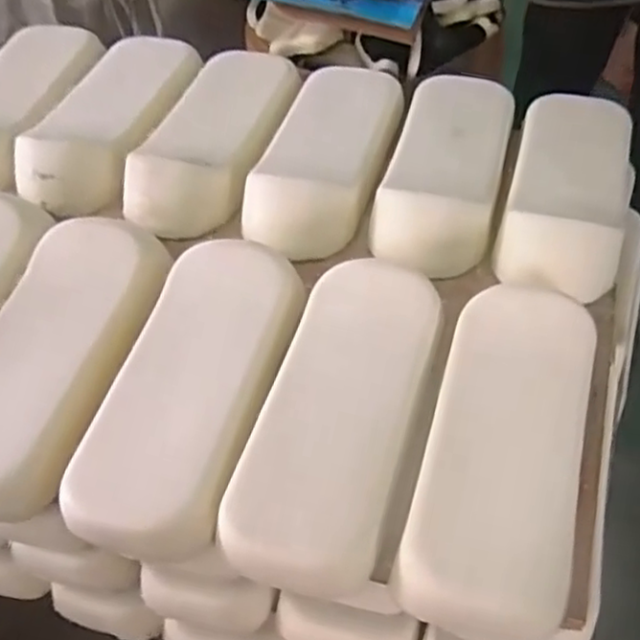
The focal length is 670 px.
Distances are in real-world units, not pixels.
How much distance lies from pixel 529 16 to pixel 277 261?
0.784 metres

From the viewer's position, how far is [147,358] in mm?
768

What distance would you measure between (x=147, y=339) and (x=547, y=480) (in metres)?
0.468

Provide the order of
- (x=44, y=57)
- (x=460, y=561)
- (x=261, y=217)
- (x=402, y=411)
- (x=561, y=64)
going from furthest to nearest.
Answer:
(x=561, y=64)
(x=44, y=57)
(x=261, y=217)
(x=402, y=411)
(x=460, y=561)

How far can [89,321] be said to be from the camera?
0.801m

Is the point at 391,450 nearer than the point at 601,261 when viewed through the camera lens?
Yes

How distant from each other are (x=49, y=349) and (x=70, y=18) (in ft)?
3.434

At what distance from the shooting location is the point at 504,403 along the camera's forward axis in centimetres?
67.8

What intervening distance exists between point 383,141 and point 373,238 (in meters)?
0.206

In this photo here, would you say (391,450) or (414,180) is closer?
(391,450)

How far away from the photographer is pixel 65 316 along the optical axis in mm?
807

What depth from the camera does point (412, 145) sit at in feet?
3.291

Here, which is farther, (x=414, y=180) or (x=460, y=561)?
(x=414, y=180)

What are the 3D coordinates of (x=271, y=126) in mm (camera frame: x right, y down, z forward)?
(-70, -282, 1075)

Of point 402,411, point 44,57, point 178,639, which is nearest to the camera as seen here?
point 402,411

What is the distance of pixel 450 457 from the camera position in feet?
2.124

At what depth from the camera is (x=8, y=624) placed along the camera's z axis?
3.992 ft

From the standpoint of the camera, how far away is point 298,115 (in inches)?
41.40

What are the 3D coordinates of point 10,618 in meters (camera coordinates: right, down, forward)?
(-0.581, 0.562, 1.220)

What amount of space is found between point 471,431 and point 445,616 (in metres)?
0.183

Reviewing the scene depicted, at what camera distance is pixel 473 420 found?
67.1cm

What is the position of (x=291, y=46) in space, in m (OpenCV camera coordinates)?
(-0.048, -0.495, 1.342)

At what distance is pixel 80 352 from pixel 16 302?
12.4 cm
